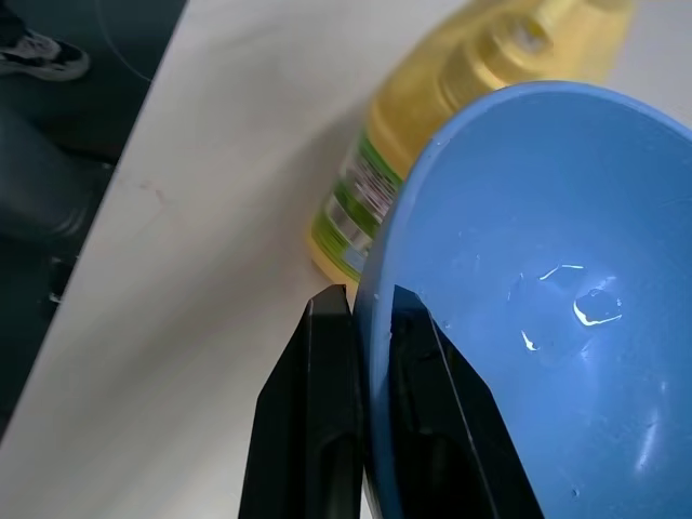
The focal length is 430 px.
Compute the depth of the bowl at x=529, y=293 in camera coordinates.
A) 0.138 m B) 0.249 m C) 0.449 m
A
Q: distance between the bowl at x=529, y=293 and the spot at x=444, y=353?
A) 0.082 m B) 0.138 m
A
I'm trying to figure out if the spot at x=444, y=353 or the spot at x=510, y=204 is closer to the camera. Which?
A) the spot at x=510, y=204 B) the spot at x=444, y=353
B
